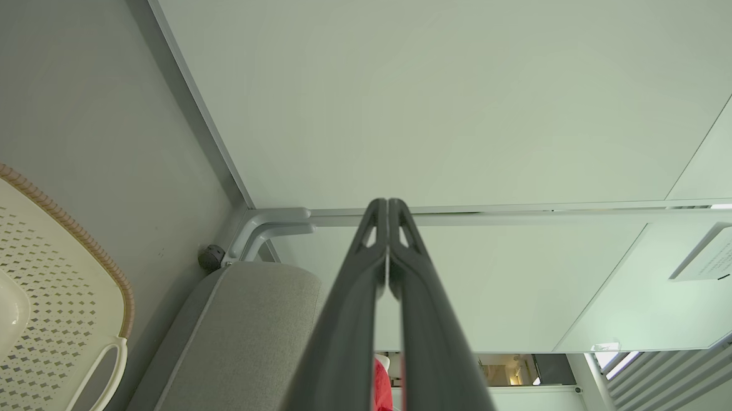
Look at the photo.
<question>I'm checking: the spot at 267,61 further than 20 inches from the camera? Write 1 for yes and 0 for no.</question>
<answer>1</answer>
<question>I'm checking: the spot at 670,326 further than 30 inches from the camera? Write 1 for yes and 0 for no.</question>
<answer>1</answer>
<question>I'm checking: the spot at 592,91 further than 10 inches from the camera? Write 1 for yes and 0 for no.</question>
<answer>1</answer>
